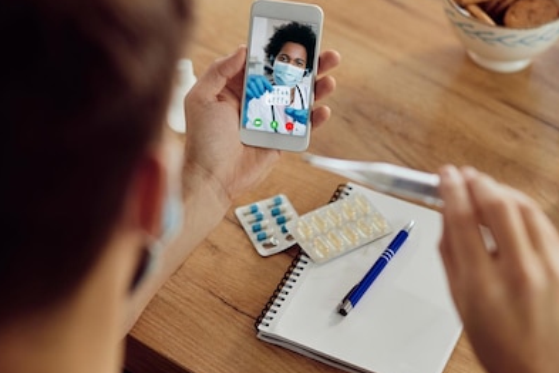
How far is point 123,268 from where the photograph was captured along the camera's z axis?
0.61 m

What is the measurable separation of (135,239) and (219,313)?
0.39 m

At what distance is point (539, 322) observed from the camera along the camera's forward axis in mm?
716

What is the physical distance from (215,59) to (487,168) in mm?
375

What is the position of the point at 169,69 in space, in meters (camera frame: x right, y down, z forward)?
(-0.06, -0.07, 0.54)

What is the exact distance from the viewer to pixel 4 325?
0.57 meters

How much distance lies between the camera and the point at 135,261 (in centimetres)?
65

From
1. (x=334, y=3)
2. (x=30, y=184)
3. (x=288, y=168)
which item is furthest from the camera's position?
(x=334, y=3)

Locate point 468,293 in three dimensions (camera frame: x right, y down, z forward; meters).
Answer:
(0.14, 0.08, 0.73)

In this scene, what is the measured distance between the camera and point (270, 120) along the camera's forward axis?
1099 mm

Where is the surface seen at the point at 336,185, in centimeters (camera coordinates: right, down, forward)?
(6, 0, 111)

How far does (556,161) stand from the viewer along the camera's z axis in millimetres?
1132

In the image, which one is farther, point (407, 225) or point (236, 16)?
point (236, 16)

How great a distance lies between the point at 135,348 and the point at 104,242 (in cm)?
45

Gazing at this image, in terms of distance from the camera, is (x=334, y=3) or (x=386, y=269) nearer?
(x=386, y=269)

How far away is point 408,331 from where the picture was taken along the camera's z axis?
3.16ft

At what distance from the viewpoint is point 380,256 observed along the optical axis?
1021 millimetres

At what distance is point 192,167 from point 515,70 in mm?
446

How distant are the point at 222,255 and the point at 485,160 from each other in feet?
1.09

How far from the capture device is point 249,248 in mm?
1051

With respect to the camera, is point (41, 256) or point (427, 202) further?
point (427, 202)

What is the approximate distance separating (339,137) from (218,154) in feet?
0.55

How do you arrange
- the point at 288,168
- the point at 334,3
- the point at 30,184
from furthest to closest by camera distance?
the point at 334,3
the point at 288,168
the point at 30,184
